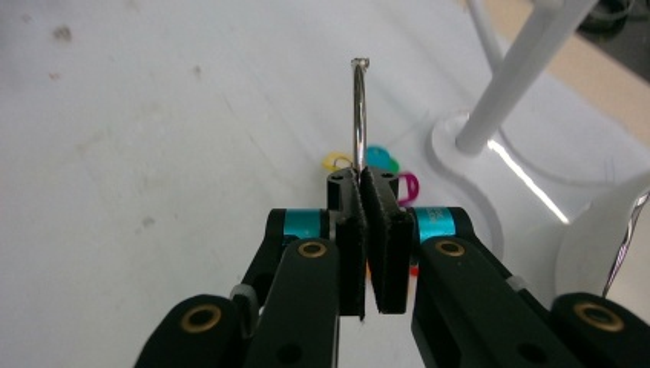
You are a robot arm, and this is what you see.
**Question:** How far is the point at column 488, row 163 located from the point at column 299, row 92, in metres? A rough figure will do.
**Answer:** approx. 0.16 metres

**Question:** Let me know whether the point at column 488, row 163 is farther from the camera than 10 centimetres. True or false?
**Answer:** true

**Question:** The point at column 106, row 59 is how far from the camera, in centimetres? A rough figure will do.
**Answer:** approx. 32 centimetres

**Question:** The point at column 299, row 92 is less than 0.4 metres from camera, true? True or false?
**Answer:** true

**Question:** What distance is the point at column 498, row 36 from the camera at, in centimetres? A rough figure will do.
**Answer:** approx. 29 centimetres

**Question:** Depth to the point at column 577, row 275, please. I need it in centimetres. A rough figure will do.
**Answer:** approx. 16 centimetres

